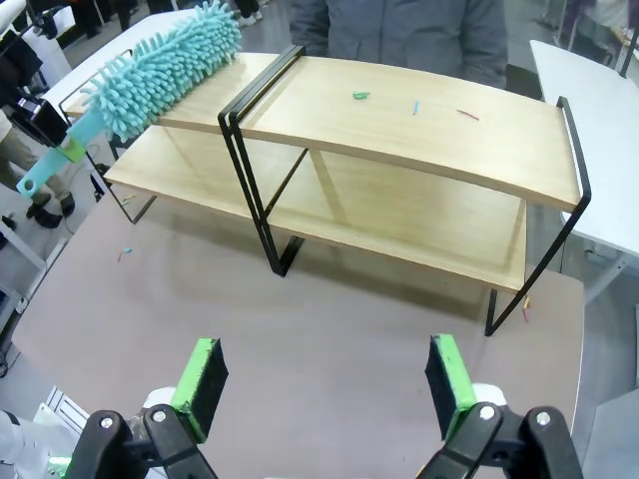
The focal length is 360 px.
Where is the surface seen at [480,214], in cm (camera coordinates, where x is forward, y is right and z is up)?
(52.3, 24.9, 5.0)

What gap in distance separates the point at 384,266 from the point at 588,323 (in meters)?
1.318

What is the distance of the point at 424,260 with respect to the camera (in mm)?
484

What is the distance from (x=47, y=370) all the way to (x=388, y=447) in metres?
0.702

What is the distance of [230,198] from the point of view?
58.9 centimetres

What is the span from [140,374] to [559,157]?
73.5cm

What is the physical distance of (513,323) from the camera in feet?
1.878

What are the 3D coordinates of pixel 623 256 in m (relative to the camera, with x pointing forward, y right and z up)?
(0.680, 0.762, -0.028)

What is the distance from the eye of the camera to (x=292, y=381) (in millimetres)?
564

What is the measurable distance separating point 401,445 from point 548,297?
38.6 centimetres

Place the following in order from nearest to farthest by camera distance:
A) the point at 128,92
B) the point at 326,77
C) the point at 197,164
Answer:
the point at 128,92
the point at 326,77
the point at 197,164

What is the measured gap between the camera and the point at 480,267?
46.9cm

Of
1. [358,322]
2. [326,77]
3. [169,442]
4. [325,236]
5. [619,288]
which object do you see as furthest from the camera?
[619,288]

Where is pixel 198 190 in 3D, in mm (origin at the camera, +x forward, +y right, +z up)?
(611, -217, 99)

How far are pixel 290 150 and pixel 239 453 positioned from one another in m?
0.532

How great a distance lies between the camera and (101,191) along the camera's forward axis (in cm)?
182.5

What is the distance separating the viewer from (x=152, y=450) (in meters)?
0.084

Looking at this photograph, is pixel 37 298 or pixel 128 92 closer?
pixel 128 92

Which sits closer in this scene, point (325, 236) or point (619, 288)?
point (325, 236)

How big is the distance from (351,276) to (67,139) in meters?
0.514

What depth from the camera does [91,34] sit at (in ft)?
14.842

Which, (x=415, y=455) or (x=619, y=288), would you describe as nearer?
(x=415, y=455)

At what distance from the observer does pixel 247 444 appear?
50.7cm
